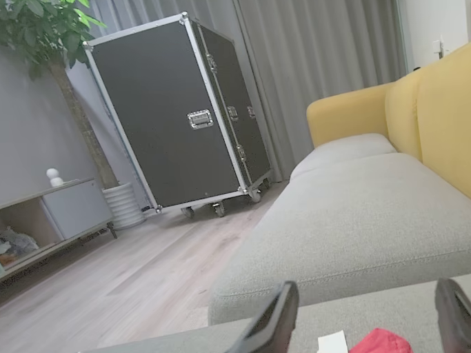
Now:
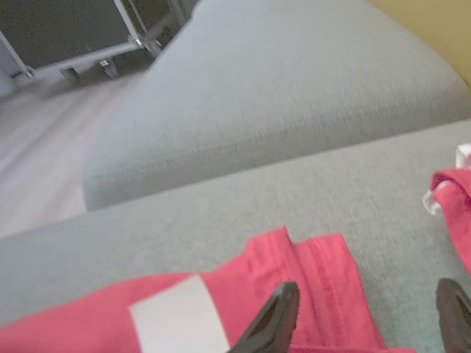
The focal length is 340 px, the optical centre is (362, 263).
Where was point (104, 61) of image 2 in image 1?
[215, 203]
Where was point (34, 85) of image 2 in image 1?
[157, 217]
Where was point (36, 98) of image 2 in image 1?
[157, 227]
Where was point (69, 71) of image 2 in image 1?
[187, 208]
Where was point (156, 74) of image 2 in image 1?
[268, 222]
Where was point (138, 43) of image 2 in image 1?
[244, 191]
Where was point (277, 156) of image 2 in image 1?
[358, 287]
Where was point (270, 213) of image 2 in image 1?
[363, 331]
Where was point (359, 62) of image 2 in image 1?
[423, 219]
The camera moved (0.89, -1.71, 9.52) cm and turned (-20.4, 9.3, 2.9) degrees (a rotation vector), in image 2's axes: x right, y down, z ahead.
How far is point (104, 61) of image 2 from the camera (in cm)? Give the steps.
In image 1: (215, 203)
Lens distortion: too large to triangulate
Depth: about 197.4 cm
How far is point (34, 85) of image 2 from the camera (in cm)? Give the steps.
In image 1: (157, 217)
Lens distortion: too large to triangulate
Depth: about 233.7 cm
